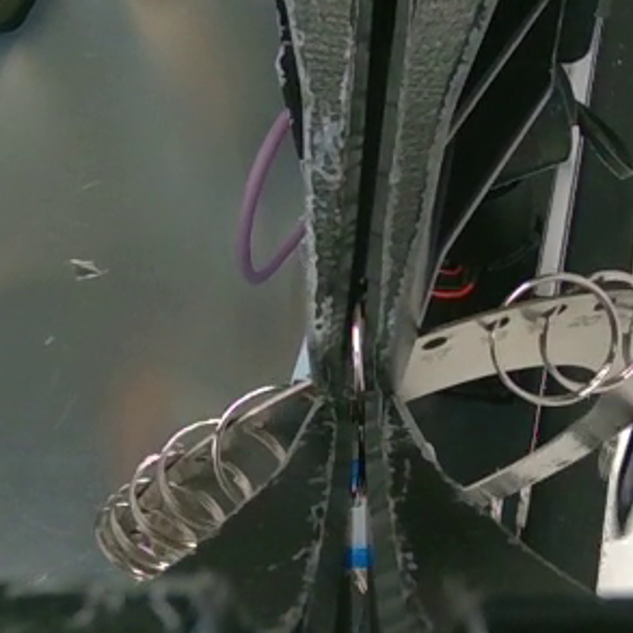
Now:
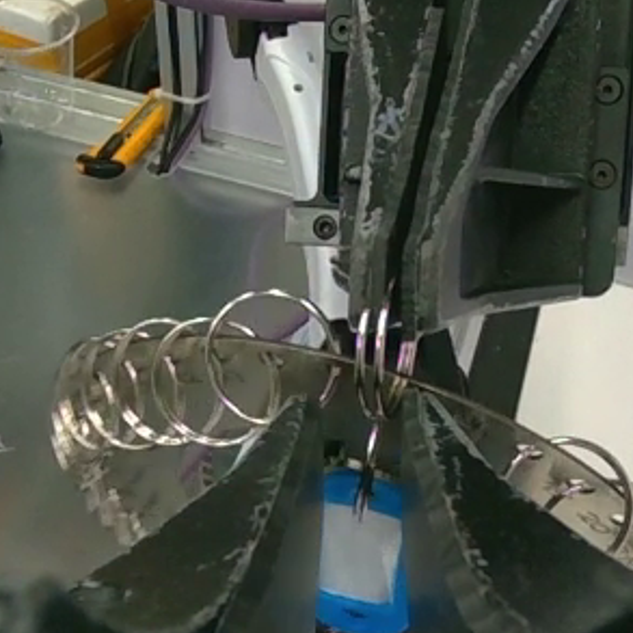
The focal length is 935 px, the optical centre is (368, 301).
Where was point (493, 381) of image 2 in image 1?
[616, 94]
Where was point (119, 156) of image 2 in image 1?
out of view
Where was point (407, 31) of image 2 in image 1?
moved
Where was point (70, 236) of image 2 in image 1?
[131, 50]
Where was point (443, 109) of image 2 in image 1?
moved
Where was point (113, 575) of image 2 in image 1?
on the gripper
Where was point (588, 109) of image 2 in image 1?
moved
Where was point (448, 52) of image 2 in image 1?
moved
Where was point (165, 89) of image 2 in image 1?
out of view
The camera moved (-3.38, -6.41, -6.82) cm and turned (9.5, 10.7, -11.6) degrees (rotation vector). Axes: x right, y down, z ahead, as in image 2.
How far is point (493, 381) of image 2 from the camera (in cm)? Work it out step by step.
In image 1: (616, 94)
Lens distortion: small
Without the rotation = (616, 94) rotated by (-9.5, -10.7, 11.6) degrees = (453, 290)
Parallax in y = 290 - 381 = -91 px
Pixels from centre = 290 - 301 = -11 px
Depth = (focal length * move down - pixels from centre * move ahead) / parallax = (935 * (-6.41) - (-11) * (-6.82)) / (-91) = (-5993.35 - 75.02) / (-91) = -6068.37 / (-91) = 66.7 cm
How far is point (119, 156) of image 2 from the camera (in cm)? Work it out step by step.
In image 1: out of view, so can't triangulate
Estimated depth ≈ 76.8 cm
